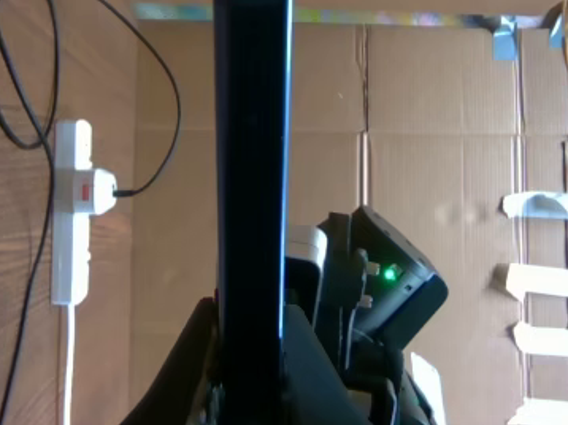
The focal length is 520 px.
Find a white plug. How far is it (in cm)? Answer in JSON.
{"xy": [86, 183], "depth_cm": 55.6}
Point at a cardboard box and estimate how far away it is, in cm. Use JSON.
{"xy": [432, 124], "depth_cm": 99.2}
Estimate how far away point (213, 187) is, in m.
0.97
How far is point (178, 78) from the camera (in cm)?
98.5
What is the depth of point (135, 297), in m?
0.97
